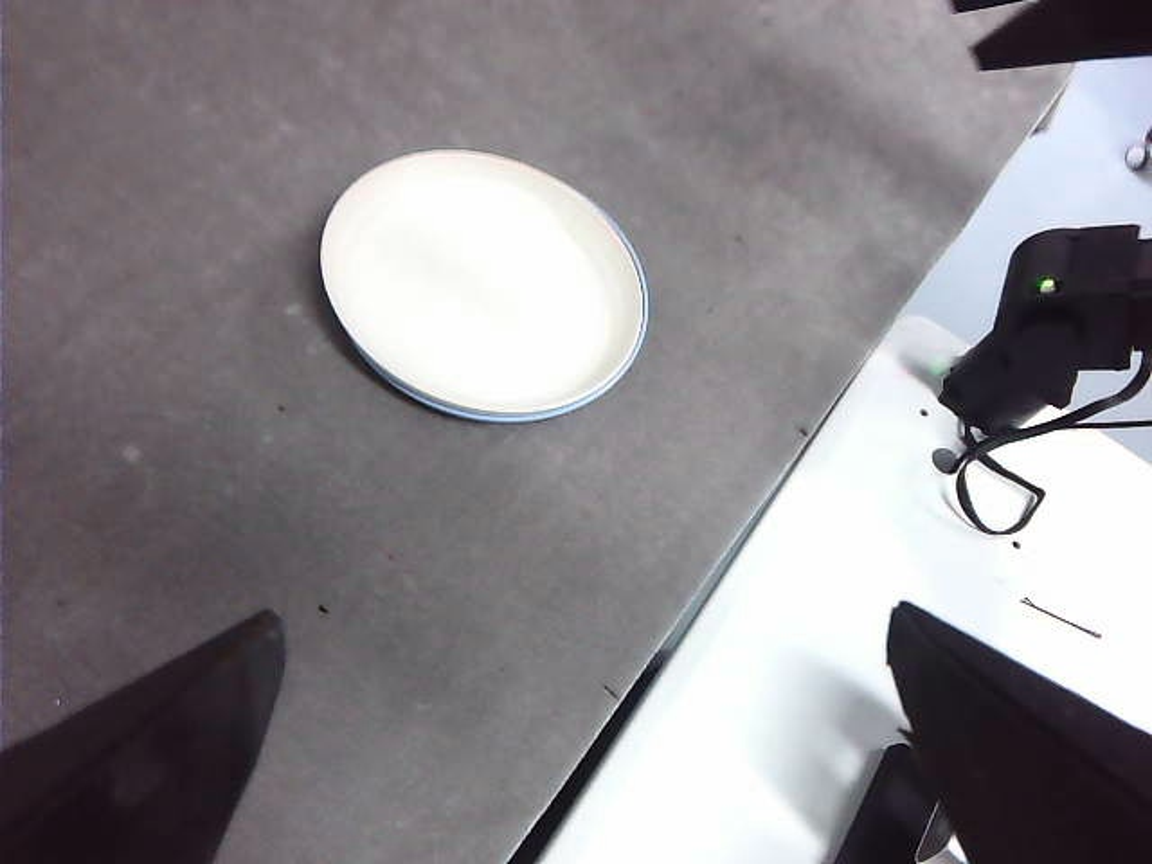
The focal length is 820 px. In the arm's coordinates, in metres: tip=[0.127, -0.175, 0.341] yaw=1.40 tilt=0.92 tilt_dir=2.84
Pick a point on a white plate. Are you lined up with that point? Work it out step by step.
White plate: pixel (483, 281)
Where the gripper would land if lowered straight down: (483, 843)
Gap right in the picture ≈ -0.022 m
Gap up in the picture ≈ 0.329 m
Picture right, in the arm's axes = (cos(yaw), sin(yaw)) = (cos(1.40), sin(1.40)) = (0.170, 0.985)
Picture up, in the arm's axes = (-sin(yaw), cos(yaw)) = (-0.985, 0.170)
Move = gap right × picture right + gap up × picture up = -0.022 × (0.170, 0.985) + 0.329 × (-0.985, 0.170) = (-0.328, 0.034) m
New position = tip + move = (0.127, -0.175) + (-0.328, 0.034) = (-0.201, -0.141) m
Distance to move = √((-0.328)² + 0.034²) = 0.330 m
Lined up (within 0.02 m)? 0.330 ≥ 0.02, so no
